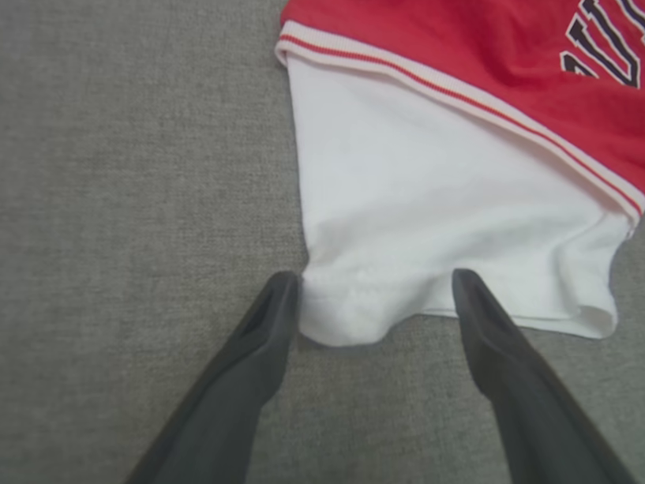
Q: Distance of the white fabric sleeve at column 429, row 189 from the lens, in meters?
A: 0.135 m
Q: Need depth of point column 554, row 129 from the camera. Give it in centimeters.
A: 14.7 cm
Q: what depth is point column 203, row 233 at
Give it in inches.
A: 4.6 in
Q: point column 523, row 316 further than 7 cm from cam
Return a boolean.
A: true
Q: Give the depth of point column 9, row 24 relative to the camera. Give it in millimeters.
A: 138 mm
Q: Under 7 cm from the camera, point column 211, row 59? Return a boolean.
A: false
